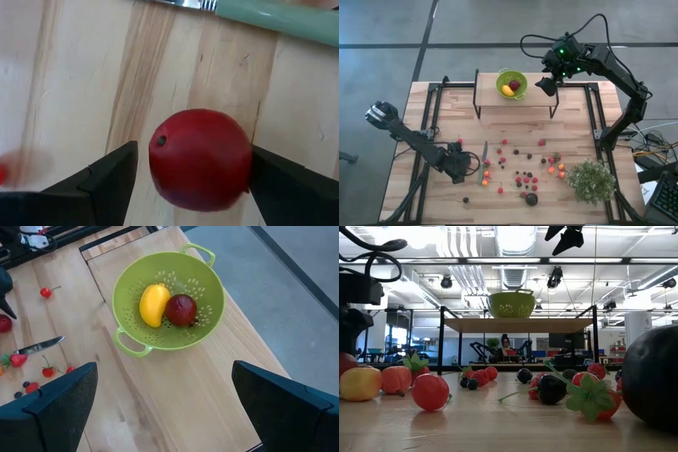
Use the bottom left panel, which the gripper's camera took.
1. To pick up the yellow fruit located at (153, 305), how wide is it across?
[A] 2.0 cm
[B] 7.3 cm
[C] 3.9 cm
C
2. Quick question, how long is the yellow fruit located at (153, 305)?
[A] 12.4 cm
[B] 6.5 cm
B
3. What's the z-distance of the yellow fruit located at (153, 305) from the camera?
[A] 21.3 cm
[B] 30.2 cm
B
